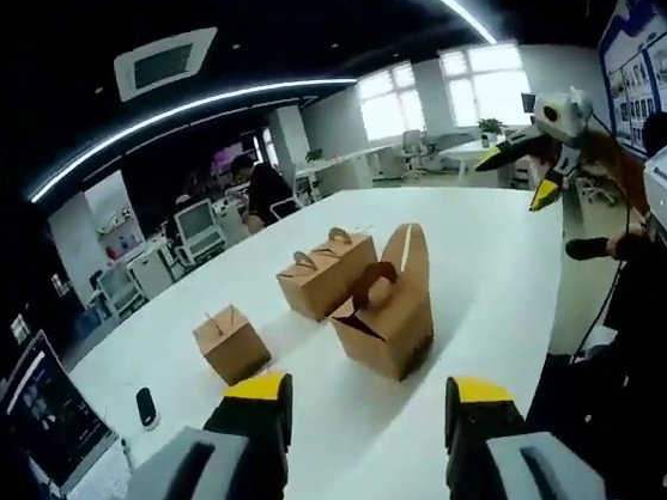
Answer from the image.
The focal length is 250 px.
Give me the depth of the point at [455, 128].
389.7 centimetres
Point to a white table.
[486, 256]
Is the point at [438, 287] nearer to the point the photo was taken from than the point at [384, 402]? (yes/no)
No
